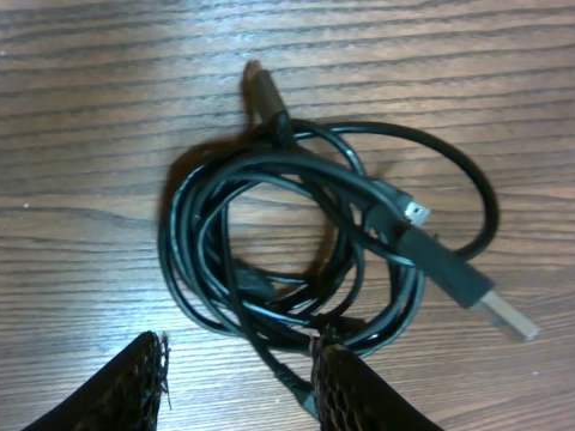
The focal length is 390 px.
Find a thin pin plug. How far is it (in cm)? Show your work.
Location: (510, 321)
Edges: (482, 298), (533, 338)
Size in pixels = √((533 - 482)² + (338 - 298)²) = 65 px
True size ≈ 1.6 cm
Depth = focal length · true size / size in pixels = 390 · 1.6 / 65 = 9.6 cm
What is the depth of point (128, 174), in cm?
16.4
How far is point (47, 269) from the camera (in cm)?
17.2
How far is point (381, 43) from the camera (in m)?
0.167
